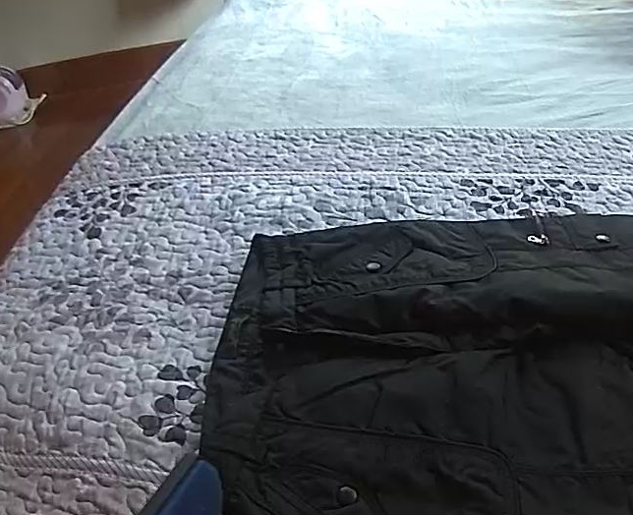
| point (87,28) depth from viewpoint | 239.2 cm. |
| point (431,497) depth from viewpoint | 42.3 cm. |
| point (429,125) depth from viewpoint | 94.0 cm. |
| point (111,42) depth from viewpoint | 242.5 cm. |
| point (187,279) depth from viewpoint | 68.3 cm. |
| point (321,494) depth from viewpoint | 43.6 cm. |
